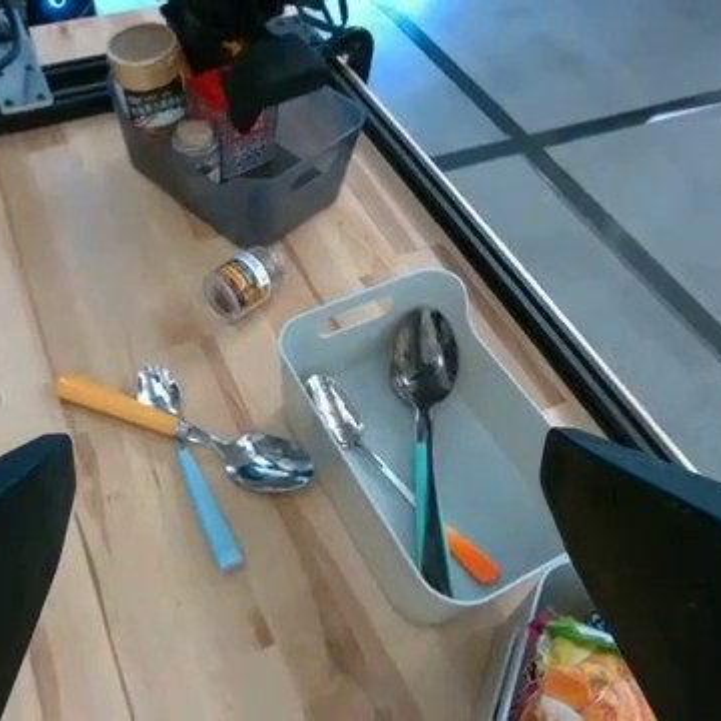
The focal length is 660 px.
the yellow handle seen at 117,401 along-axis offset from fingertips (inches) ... 12.3
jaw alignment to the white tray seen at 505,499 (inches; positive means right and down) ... (5.8, 7.2)
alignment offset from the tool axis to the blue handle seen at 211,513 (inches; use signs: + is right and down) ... (-1.7, 7.1)
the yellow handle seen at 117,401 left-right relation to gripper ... left
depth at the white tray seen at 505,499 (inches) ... 16.8
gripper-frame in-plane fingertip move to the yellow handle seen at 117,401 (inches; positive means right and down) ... (-4.4, 5.1)
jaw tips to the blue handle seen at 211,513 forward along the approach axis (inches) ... 9.9
